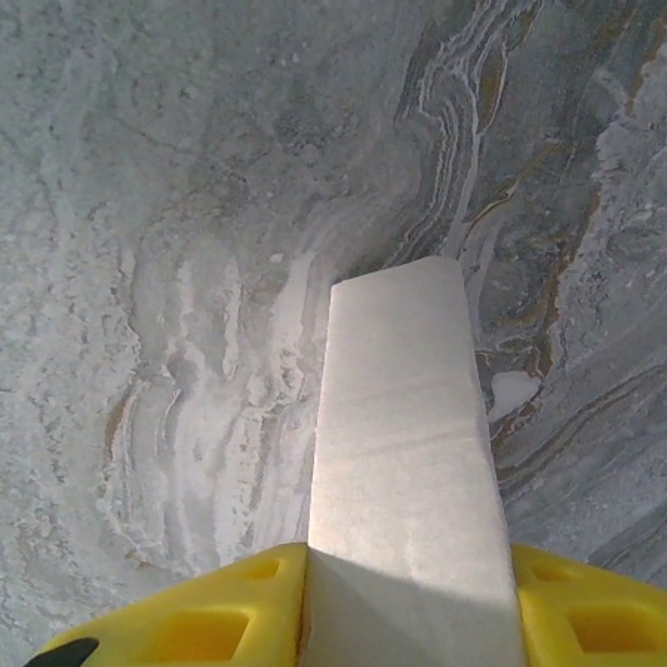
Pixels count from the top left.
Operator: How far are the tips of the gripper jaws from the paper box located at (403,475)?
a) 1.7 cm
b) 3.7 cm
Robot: a
